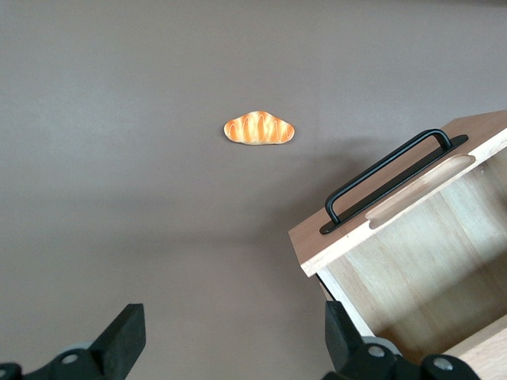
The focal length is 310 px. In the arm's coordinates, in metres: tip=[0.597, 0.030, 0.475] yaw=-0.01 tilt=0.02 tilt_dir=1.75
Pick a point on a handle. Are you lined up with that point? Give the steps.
Handle: at (447, 144)
Where the gripper would land: (249, 186)
Error right in the picture ≈ 0.239 m
Error up in the picture ≈ 0.080 m
Picture right, in the arm's axes = (cos(yaw), sin(yaw)) = (cos(-0.01), sin(-0.01)) = (1.000, -0.010)
Picture up, in the arm's axes = (-sin(yaw), cos(yaw)) = (0.010, 1.000)
Move = error right * picture right + error up * picture up = 0.239 * (1.000, -0.010) + 0.080 * (0.010, 1.000) = (0.240, 0.078) m
New position = tip + move = (0.597, 0.030) + (0.240, 0.078) = (0.837, 0.108) m
Distance to move = sqrt(0.240^2 + 0.078^2) = 0.252 m
Lined up (within 0.02 m)? 0.252 >= 0.02, so no
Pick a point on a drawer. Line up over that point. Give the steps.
Drawer: at (414, 260)
Where the gripper would land: (249, 186)
Error right in the picture ≈ 0.236 m
Error up in the picture ≈ -0.082 m
Picture right, in the arm's axes = (cos(yaw), sin(yaw)) = (cos(-0.01), sin(-0.01)) = (1.000, -0.010)
Picture up, in the arm's axes = (-sin(yaw), cos(yaw)) = (0.010, 1.000)
Move = error right * picture right + error up * picture up = 0.236 * (1.000, -0.010) + (-0.082) * (0.010, 1.000) = (0.235, -0.084) m
New position = tip + move = (0.597, 0.030) + (0.235, -0.084) = (0.832, -0.054) m
Distance to move = sqrt(0.235^2 + (-0.084)^2) = 0.250 m
Lined up before the move (within 0.02 m)? 0.250 >= 0.02, so no
